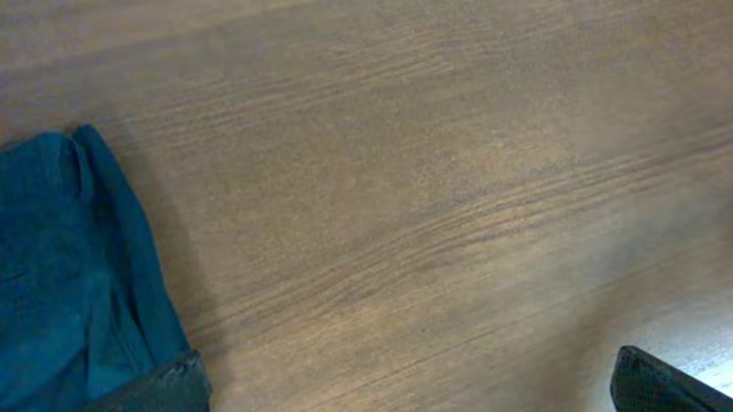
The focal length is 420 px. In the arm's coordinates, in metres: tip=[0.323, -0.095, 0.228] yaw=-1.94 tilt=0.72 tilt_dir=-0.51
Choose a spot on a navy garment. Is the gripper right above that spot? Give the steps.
Navy garment: at (65, 287)
Where the gripper would land: (375, 345)
Offset right in the image: about -0.206 m
Offset up in the image: about 0.035 m
Image right, in the arm's axes = (cos(yaw), sin(yaw)) = (cos(-1.94), sin(-1.94)) = (-0.361, -0.933)
Image up, in the arm's axes = (-sin(yaw), cos(yaw)) = (0.933, -0.361)
Move = offset right * image right + offset up * image up = -0.206 * (-0.361, -0.933) + 0.035 * (0.933, -0.361) = (0.107, 0.180) m
New position = tip + move = (0.323, -0.095) + (0.107, 0.180) = (0.430, 0.085) m
Distance to move = sqrt(0.107^2 + 0.180^2) = 0.209 m
Lined up (within 0.02 m)? 0.209 >= 0.02, so no
